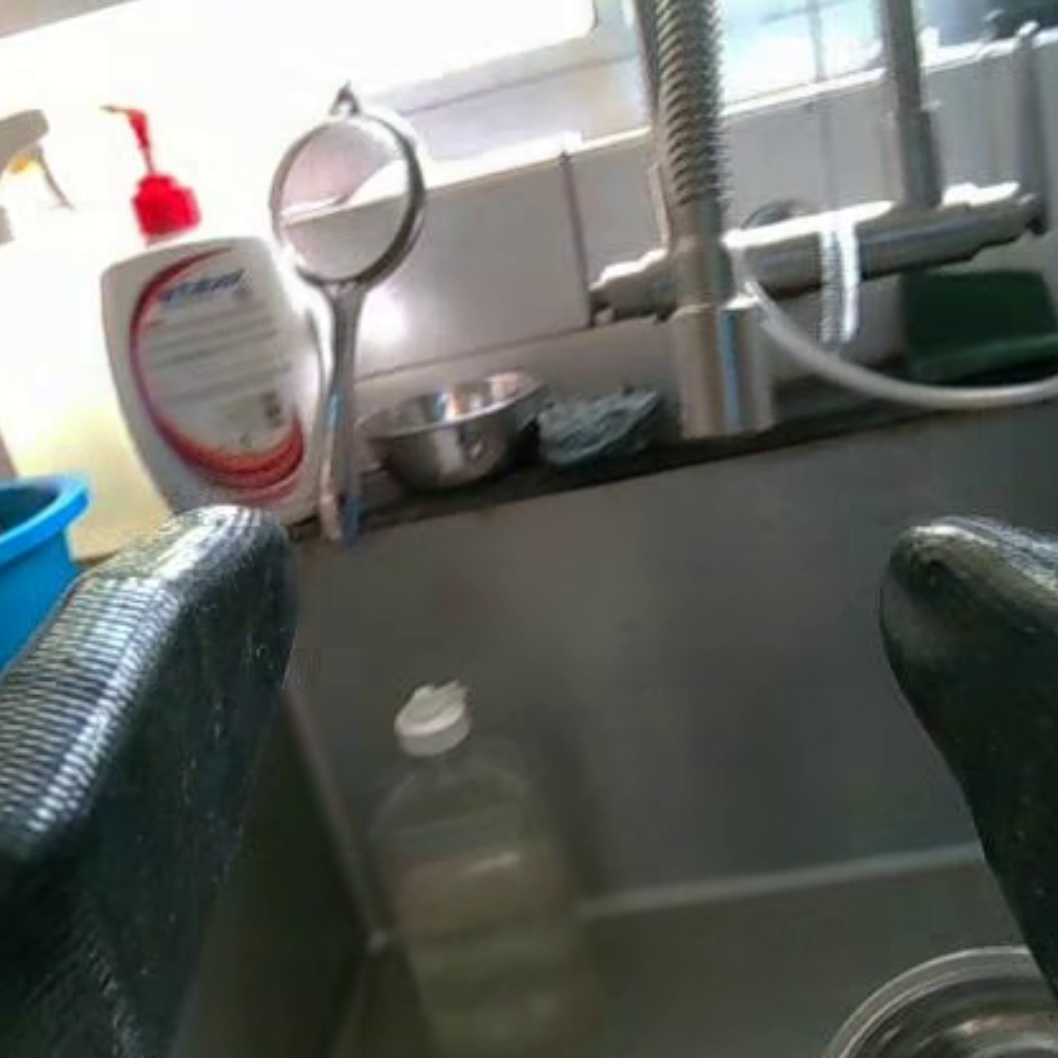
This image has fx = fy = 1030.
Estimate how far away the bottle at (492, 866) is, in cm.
42.8
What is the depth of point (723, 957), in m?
0.45
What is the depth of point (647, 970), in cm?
45.0
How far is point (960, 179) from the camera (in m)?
0.42
